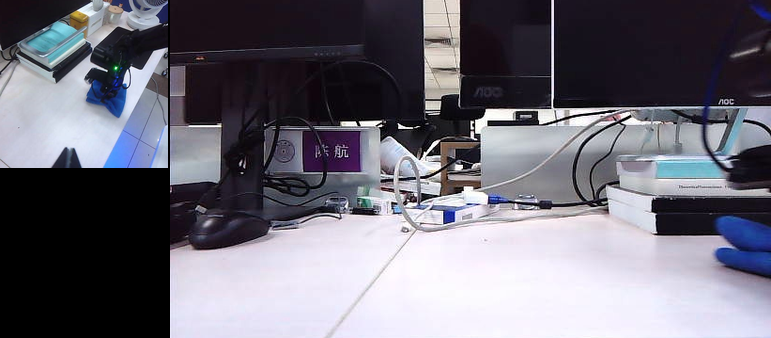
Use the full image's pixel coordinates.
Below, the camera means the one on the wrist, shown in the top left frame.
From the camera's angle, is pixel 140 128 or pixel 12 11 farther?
pixel 140 128

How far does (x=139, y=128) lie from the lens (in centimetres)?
139.4

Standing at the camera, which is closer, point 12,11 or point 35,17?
point 12,11

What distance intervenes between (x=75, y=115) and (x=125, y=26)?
2.487 ft

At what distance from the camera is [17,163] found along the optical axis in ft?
1.53

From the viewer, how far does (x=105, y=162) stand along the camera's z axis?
1.597 ft

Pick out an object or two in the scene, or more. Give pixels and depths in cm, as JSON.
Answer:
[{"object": "rag", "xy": [116, 104], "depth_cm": 58.9}, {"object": "bare table", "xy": [39, 113], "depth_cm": 58.4}]

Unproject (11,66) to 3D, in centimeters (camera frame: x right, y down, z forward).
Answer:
(-32.4, -8.0, 73.7)

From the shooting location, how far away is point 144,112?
151.1 cm

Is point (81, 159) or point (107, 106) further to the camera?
point (107, 106)

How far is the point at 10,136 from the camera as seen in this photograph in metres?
0.52

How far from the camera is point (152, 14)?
1037 millimetres

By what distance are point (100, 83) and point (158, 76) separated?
4.965ft

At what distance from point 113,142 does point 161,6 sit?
2.800ft

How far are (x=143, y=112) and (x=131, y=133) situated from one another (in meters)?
0.27

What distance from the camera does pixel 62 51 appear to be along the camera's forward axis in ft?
2.31

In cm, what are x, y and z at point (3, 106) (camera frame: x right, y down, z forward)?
(-28.9, 8.2, 59.2)

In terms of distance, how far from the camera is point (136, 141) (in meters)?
1.31
